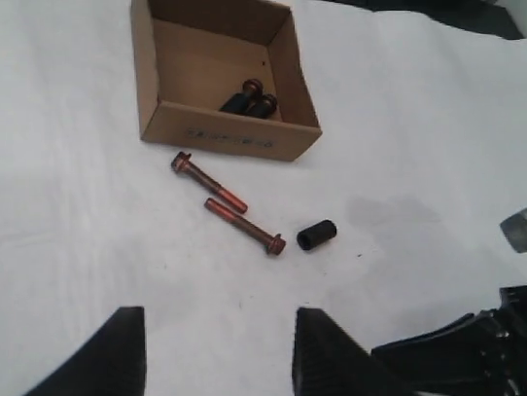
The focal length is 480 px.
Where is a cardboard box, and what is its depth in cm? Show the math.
Position in the image: (226, 143)
Edges: (136, 80), (304, 80)
Span in pixels = 304 − 136 = 168 px
True span ≈ 15.3 cm
Distance from the camera = focal length × true span / span in pixels = 480 × 15.3 / 168 = 43.7 cm
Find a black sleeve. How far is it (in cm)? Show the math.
Position in the image: (315, 234)
Edges: (299, 243), (334, 226)
Span in pixels = √((334 − 299)² + (243 − 226)²) = 39 px
True span ≈ 3.5 cm
Distance from the camera = focal length × true span / span in pixels = 480 × 3.5 / 39 = 43.1 cm
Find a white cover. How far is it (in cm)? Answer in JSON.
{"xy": [22, 195], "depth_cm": 33.7}
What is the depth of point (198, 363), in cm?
33.7
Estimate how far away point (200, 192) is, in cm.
40.0
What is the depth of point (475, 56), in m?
0.698
